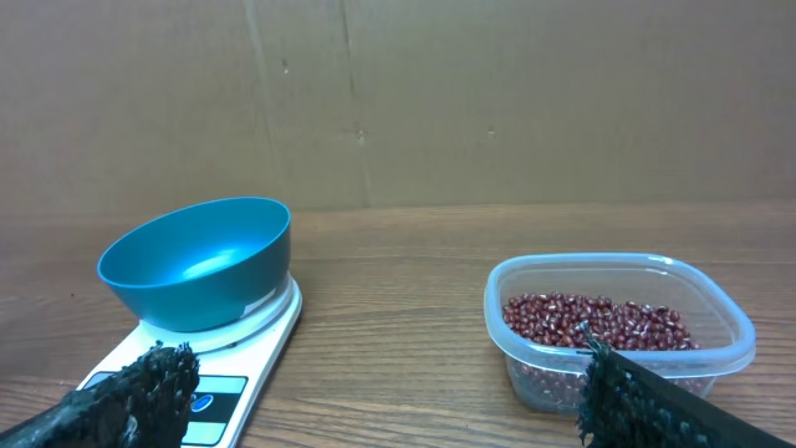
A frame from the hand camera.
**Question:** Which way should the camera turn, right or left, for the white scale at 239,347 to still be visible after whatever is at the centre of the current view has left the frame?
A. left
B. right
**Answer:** A

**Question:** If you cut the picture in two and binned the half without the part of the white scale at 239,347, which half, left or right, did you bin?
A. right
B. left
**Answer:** A

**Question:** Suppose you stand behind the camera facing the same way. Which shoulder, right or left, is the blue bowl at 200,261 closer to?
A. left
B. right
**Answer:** A

